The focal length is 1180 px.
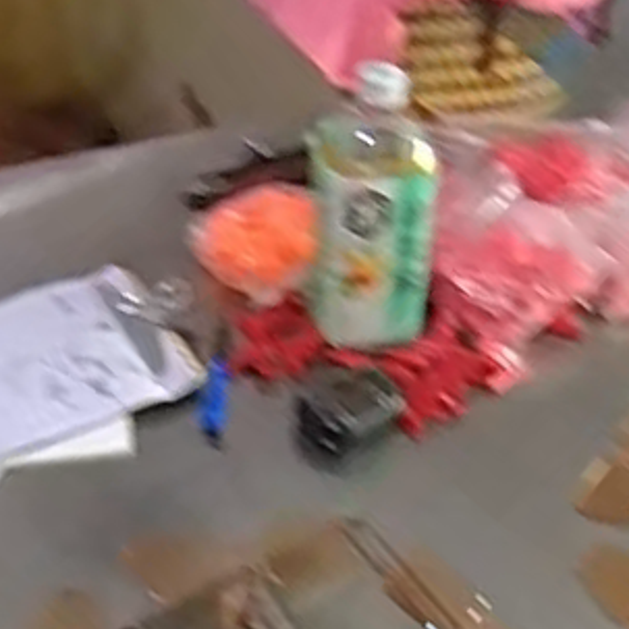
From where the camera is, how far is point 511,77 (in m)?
1.008

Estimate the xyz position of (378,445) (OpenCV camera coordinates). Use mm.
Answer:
(46, 93, 842)

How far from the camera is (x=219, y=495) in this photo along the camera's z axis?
0.840 m

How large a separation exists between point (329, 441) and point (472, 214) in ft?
0.804

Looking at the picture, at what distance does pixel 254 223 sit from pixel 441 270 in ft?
0.542

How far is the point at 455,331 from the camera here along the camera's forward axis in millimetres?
917

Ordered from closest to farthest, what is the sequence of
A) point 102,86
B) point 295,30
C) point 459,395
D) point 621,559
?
point 621,559
point 459,395
point 295,30
point 102,86

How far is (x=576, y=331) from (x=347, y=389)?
0.210m

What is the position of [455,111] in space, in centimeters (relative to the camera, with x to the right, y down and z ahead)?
(12.2, -17.5, 101.4)

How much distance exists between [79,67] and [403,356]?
61.74 inches

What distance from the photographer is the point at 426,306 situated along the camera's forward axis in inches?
35.91

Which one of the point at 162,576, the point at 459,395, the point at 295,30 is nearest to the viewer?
the point at 162,576

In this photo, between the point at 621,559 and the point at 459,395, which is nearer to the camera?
the point at 621,559

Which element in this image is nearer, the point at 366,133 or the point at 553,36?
the point at 366,133

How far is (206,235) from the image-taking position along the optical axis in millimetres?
975

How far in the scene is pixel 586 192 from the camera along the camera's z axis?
1004 mm

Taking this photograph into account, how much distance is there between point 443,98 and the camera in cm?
100.9

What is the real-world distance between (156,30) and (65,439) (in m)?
1.617

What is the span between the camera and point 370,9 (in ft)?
3.022

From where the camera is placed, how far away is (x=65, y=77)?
2.297 metres

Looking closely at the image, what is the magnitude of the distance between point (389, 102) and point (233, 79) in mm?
1570

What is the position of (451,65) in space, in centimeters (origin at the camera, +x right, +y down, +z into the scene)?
(11.5, -21.0, 98.9)
